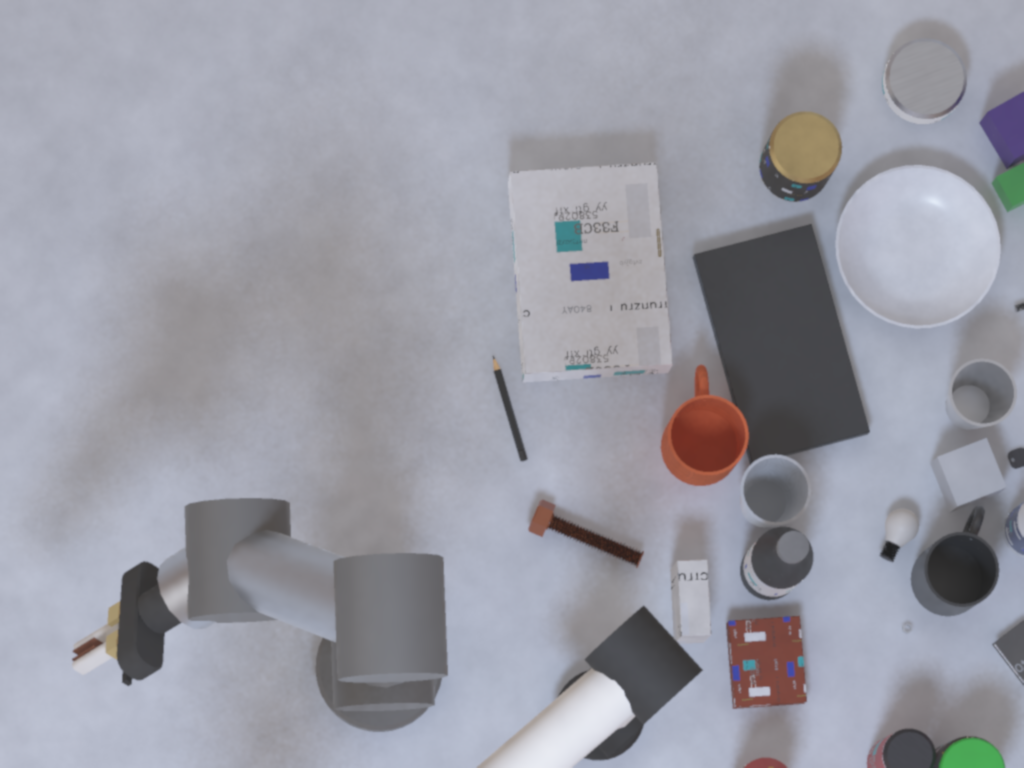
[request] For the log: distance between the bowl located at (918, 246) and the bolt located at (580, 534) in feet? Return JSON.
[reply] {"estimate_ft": 1.5}
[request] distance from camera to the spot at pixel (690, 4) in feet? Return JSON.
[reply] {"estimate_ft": 15.1}
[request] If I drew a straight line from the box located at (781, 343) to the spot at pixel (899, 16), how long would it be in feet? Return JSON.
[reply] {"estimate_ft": 1.2}
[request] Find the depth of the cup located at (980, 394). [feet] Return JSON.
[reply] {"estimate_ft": 14.9}
